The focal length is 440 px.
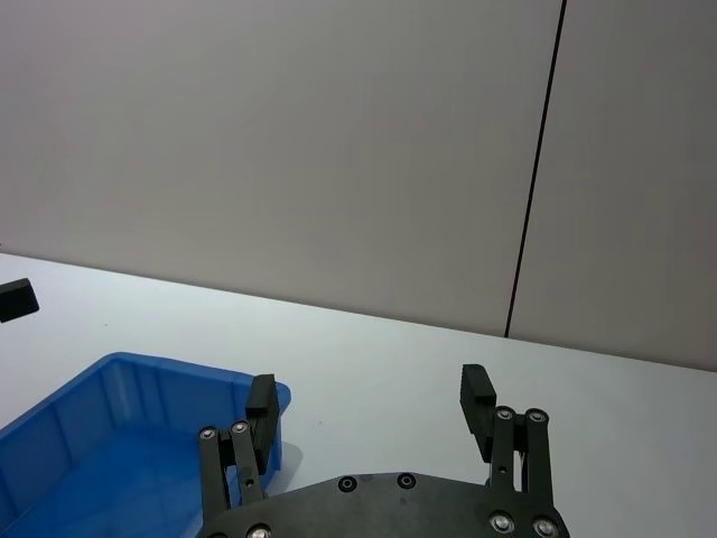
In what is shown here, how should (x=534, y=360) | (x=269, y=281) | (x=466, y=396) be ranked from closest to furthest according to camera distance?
(x=466, y=396) → (x=534, y=360) → (x=269, y=281)

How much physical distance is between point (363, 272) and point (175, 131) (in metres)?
0.328

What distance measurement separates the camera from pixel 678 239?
473 millimetres

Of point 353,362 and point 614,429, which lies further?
point 353,362

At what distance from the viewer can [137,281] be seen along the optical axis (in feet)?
2.293

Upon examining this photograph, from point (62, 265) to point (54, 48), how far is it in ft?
1.121

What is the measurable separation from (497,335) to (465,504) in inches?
20.21

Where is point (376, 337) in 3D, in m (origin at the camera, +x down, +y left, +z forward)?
(0.088, -0.026, 0.569)

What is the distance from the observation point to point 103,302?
63.1 centimetres

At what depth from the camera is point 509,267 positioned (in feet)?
1.784

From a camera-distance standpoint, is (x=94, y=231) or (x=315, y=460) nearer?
(x=315, y=460)

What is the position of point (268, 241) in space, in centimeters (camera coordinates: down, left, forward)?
(-4.0, 12.8, 63.7)

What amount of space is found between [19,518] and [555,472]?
0.419 m

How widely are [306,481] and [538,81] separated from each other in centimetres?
45.0

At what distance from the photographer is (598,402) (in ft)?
1.505

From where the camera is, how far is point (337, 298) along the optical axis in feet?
2.096

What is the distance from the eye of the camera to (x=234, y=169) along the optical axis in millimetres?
609

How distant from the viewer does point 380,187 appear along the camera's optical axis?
1.826 ft

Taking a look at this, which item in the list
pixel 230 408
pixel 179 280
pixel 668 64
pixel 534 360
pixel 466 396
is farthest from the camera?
pixel 179 280

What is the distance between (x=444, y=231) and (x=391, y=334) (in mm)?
150

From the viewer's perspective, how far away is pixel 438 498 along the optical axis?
3.88 inches

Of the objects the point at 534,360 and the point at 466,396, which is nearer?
the point at 466,396

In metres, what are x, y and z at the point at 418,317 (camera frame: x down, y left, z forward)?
(0.067, -0.085, 0.610)
